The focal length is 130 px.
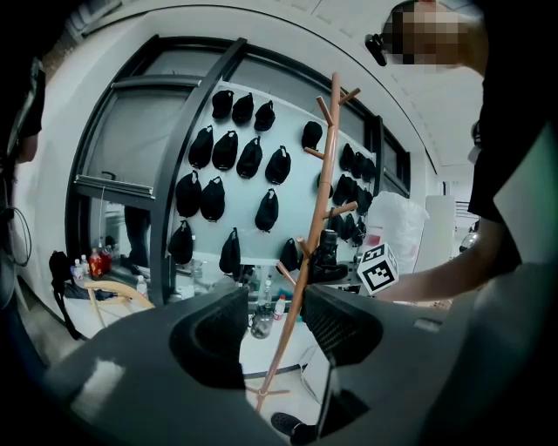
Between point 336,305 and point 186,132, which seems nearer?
point 336,305

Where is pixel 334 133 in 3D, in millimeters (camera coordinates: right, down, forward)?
(165, -266, 333)

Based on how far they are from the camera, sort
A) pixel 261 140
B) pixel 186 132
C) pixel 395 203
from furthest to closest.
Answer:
pixel 261 140 → pixel 186 132 → pixel 395 203

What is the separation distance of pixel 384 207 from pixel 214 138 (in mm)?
1039

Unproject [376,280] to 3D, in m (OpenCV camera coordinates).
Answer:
(0.183, 0.110, 0.204)

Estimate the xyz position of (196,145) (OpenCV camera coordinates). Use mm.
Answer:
(-461, -433, 603)

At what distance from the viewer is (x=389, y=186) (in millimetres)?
1290

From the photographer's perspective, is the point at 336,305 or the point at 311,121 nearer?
the point at 336,305

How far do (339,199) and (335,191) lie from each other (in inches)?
3.24

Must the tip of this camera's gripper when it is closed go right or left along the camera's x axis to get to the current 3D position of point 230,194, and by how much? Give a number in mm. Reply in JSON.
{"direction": "left", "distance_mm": 313}

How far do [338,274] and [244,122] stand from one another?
1.003 m

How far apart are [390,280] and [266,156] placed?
35.54 inches

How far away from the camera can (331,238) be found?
296 mm

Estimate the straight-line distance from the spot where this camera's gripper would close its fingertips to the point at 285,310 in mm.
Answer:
998

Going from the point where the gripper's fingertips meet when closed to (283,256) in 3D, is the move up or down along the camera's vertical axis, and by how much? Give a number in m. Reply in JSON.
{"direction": "down", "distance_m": 0.185}

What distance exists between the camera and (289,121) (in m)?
0.858

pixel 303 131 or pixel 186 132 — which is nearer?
pixel 186 132

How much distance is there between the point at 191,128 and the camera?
58.9 cm

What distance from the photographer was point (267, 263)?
0.910 m

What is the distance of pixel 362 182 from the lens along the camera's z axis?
1.164 meters

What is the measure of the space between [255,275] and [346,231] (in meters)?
0.871

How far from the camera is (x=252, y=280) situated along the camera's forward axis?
1.078m

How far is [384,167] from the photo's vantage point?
1156 mm

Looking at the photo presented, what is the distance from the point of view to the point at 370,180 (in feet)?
3.850

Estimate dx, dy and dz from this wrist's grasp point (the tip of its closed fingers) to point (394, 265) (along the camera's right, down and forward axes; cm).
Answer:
(21.6, 3.0, 9.1)

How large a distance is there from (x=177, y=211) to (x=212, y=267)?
0.524 meters

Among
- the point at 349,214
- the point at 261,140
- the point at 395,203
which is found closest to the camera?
the point at 395,203
